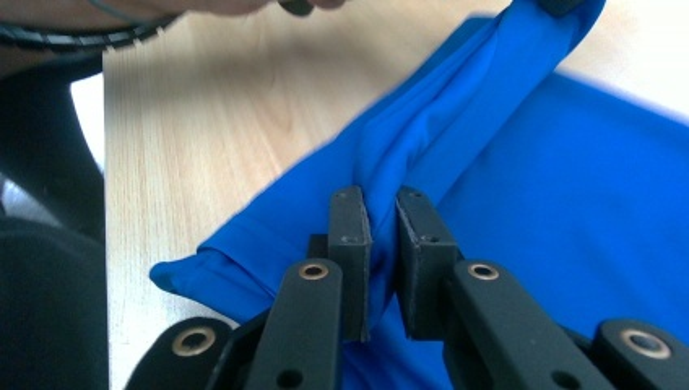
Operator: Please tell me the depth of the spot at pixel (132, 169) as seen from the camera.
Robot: Around 0.191 meters.
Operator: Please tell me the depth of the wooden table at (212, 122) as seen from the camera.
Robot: Around 0.206 meters.
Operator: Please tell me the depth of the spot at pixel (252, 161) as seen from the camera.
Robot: Around 0.187 meters.
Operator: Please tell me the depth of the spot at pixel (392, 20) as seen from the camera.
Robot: Around 0.244 meters.
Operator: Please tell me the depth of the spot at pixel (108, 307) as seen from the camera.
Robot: Around 0.150 meters.
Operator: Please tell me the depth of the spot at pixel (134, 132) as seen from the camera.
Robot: Around 0.207 meters.
